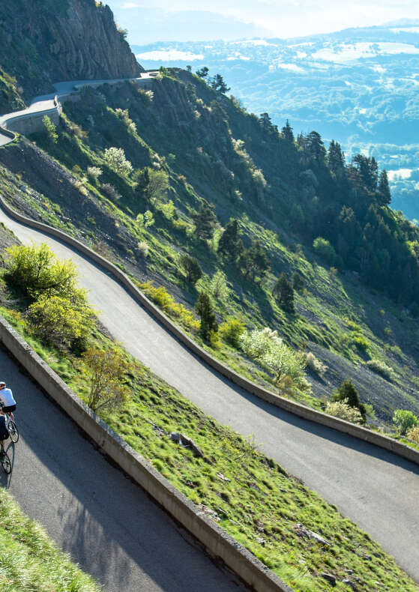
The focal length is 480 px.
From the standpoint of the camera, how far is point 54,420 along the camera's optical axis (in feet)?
49.6

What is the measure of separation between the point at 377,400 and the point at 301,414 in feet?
112

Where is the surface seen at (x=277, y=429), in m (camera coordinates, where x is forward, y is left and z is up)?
(24.52, -3.46, -6.80)

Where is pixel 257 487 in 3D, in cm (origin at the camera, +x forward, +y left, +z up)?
(1800, -179, -714)

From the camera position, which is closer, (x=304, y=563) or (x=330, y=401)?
(x=304, y=563)

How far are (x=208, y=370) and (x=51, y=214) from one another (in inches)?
1056

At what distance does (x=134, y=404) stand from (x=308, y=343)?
154ft

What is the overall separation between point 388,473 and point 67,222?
36.5 m

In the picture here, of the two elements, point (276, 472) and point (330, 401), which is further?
point (330, 401)

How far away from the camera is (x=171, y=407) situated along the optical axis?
21031 mm

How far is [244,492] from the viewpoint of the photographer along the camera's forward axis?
55.6ft

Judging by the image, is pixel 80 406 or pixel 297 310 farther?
pixel 297 310

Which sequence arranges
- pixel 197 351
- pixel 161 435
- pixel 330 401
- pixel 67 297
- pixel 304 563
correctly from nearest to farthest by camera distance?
pixel 304 563 < pixel 161 435 < pixel 67 297 < pixel 197 351 < pixel 330 401

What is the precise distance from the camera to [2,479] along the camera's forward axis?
12312 mm

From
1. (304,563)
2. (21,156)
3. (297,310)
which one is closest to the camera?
(304,563)

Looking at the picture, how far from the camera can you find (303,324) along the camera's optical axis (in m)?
69.1

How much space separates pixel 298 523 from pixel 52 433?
908 centimetres

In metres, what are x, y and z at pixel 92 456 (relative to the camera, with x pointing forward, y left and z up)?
(14.20, 3.44, -4.73)

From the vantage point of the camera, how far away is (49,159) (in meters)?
55.8

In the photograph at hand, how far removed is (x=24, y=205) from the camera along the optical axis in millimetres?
44844

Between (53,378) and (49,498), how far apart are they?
4.49 m

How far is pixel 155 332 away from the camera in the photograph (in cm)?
3083

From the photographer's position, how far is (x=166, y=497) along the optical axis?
1302 cm
